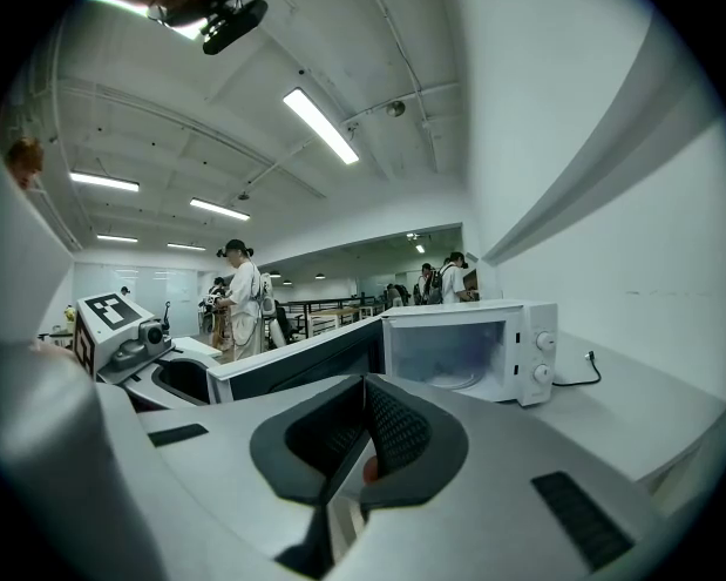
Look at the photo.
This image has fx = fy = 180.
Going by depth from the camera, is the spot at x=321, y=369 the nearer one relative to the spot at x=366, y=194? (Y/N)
Y
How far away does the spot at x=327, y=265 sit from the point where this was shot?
4.93 metres
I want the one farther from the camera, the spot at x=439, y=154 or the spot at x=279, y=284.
The spot at x=279, y=284
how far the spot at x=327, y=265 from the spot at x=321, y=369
4.87 metres
